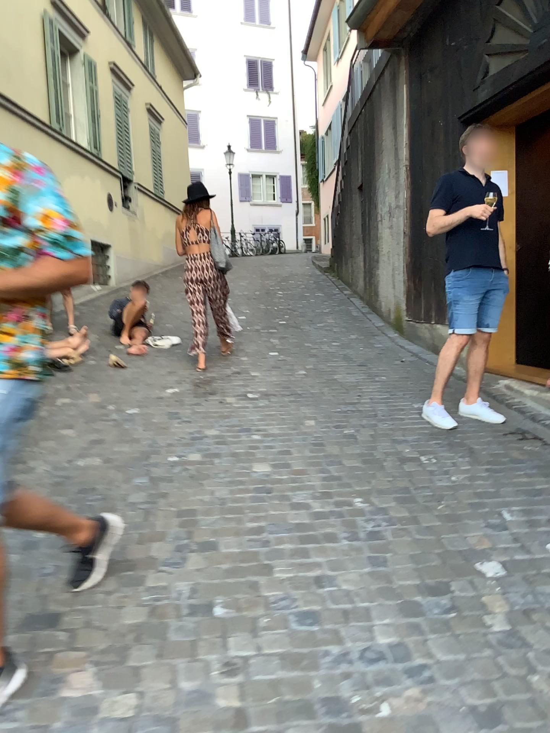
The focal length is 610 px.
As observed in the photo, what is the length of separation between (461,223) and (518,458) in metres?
1.48

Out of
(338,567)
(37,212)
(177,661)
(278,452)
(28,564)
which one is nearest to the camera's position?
(37,212)

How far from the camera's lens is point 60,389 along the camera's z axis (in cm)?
441

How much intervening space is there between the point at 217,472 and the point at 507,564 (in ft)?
4.94

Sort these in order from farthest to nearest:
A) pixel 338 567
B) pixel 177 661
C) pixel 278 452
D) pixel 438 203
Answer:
pixel 438 203 → pixel 278 452 → pixel 338 567 → pixel 177 661

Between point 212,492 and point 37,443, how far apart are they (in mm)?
1220

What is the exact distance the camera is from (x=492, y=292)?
3951mm

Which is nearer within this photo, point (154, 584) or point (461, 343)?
point (154, 584)

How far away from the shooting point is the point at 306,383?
15.7ft

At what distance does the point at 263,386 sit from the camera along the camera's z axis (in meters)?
4.72

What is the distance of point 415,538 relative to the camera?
2.52m

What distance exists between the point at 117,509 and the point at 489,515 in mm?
1684

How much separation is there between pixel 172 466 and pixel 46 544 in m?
1.05

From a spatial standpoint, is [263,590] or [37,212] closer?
[37,212]

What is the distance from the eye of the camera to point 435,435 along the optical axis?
375cm

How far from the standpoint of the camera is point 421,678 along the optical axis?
5.73 ft

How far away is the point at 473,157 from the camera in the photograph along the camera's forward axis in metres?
3.91

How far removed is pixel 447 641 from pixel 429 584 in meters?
0.30

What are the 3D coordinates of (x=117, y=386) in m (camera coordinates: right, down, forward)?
(-1.17, 0.21, 4.57)

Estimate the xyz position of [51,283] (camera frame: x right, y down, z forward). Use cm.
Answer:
(-63, -21, 173)

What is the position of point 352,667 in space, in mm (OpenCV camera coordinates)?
(231, 909, 1792)

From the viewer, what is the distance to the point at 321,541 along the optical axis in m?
2.51
